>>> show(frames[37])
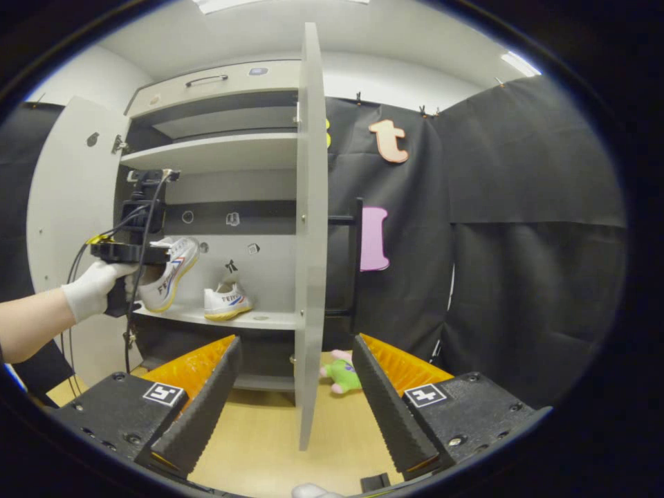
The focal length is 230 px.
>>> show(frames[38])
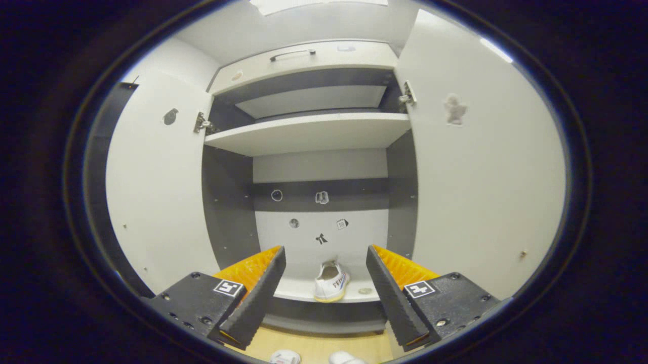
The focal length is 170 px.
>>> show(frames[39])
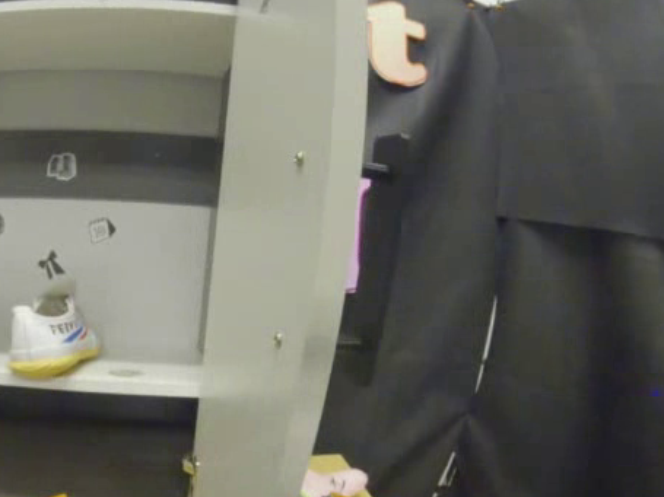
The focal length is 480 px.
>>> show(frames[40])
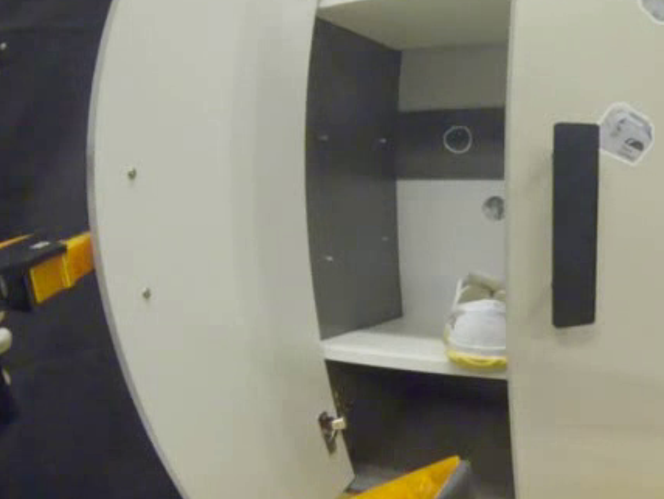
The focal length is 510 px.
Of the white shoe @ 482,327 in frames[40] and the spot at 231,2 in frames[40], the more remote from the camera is the white shoe @ 482,327 in frames[40].
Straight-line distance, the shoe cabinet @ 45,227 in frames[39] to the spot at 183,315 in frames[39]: 270 millimeters.
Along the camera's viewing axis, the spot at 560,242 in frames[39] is 998 millimeters out.
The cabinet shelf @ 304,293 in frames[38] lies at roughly 320 millimeters from the camera.
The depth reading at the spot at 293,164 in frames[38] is 578 millimeters.
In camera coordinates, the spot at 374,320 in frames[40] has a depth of 736 millimeters.
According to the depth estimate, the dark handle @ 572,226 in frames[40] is 314 millimeters from the camera.
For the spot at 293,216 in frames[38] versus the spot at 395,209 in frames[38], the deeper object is the spot at 293,216 in frames[38].
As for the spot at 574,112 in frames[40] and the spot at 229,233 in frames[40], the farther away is the spot at 229,233 in frames[40].
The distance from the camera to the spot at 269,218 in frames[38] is 579 millimeters.
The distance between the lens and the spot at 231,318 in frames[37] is 448 millimeters.
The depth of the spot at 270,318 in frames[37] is 480 millimeters.
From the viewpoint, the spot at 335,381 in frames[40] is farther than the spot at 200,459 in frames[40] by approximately 205 millimeters.
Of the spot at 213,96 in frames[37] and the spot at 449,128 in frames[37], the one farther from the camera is the spot at 449,128 in frames[37].
